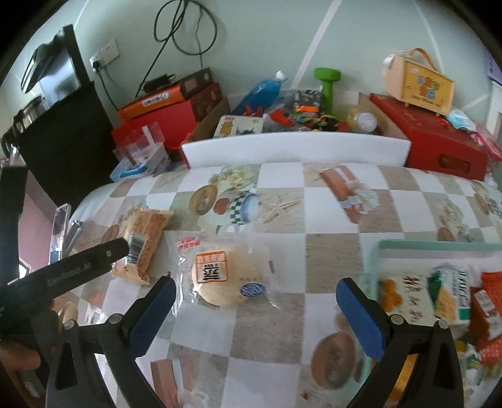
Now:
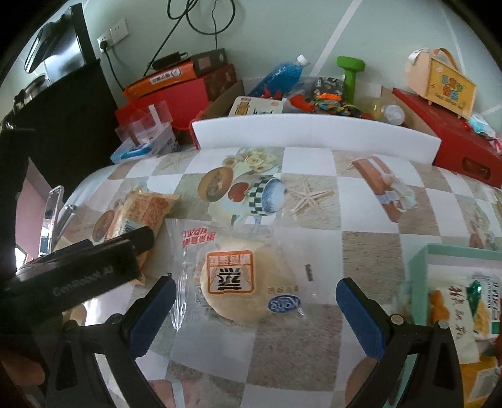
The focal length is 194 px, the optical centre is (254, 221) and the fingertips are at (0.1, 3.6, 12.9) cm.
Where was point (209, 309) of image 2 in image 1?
[199, 298]
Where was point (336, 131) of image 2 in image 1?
[308, 146]
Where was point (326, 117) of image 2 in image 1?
[298, 134]
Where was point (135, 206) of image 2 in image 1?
[139, 222]
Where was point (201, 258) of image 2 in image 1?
[192, 258]
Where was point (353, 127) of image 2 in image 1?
[323, 140]
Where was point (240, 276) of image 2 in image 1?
[218, 269]
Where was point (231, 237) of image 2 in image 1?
[215, 243]
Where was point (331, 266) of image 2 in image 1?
[295, 262]
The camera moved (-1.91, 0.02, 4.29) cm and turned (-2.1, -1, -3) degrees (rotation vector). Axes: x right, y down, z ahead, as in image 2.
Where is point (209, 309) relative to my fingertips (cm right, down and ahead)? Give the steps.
Same point in image 1: (199, 298)
Lens distortion: small
With the camera's turn undone = (199, 298) rotated by (2.1, 1, 3) degrees = (200, 287)
Shift in y = 287 - 309 = -22 px
Pixels from centre = 287 - 221 = 66 px
Depth = (focal length × move down - pixels from centre × move ahead) / shift = (194 × 0.02 - 66 × 4.29) / (-22) = (3.88 - 283.14) / (-22) = -279.26 / (-22) = 12.7 cm
Right of the camera ≈ -3.3 cm
Down from the camera ≈ 6.4 cm
Offset = (right, down, depth) - fingertips = (-3.3, 6.4, 12.7) - (0.1, 3.6, 12.9) = (-3.4, 2.8, -0.2) cm
Between the fingers? no
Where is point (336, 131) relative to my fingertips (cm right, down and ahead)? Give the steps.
Same point in image 1: (308, 146)
Lens distortion: too large to triangulate
Depth ≈ 22.6 cm
Right of the camera ≈ 11.1 cm
Down from the camera ≈ -12.1 cm
Offset = (right, down, depth) - fingertips = (11.1, -12.1, 22.6) - (0.1, 3.6, 12.9) = (11.0, -15.7, 9.7) cm
Between the fingers? no
